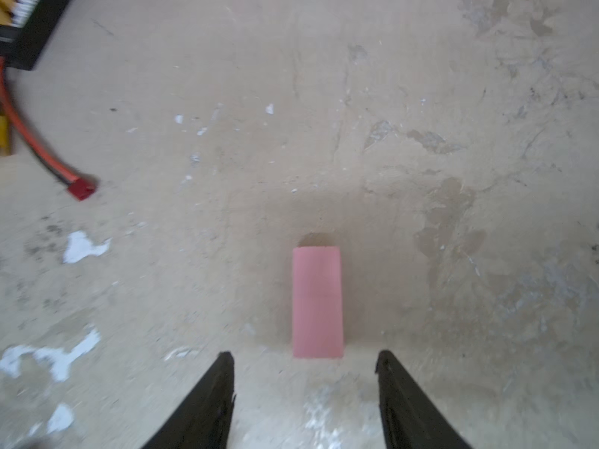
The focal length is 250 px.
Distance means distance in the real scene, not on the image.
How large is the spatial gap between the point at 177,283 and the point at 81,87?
17.7 centimetres

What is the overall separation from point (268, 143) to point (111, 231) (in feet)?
0.413

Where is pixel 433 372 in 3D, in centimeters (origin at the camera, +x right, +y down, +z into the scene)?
(8.1, 8.3, 15.1)

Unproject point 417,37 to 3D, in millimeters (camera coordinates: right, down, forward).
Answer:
(99, -146, 208)

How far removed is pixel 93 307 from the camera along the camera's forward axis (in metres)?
0.169

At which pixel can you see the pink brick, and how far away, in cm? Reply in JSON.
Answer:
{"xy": [318, 303], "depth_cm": 14.8}

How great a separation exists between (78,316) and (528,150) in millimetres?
330

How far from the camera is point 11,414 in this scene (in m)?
0.156

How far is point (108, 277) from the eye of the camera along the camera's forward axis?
173mm

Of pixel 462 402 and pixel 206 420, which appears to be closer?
pixel 206 420

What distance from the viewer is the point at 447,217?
17.2cm

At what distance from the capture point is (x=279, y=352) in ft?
0.514

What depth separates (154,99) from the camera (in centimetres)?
20.4

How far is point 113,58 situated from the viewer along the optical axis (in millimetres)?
215

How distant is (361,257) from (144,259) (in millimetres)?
147

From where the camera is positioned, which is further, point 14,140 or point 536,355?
point 14,140

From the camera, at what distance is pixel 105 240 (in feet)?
0.587
